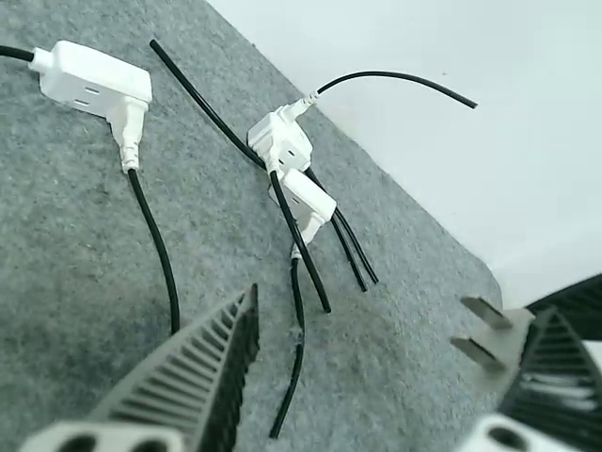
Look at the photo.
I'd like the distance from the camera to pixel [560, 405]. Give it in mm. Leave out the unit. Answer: 77
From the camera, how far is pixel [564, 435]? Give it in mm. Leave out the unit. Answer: 70
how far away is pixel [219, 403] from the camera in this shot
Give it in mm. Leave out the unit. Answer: 84
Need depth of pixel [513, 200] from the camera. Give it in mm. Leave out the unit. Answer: 621
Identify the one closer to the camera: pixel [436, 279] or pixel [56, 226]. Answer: pixel [56, 226]
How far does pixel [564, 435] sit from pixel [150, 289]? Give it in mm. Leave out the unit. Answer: 186
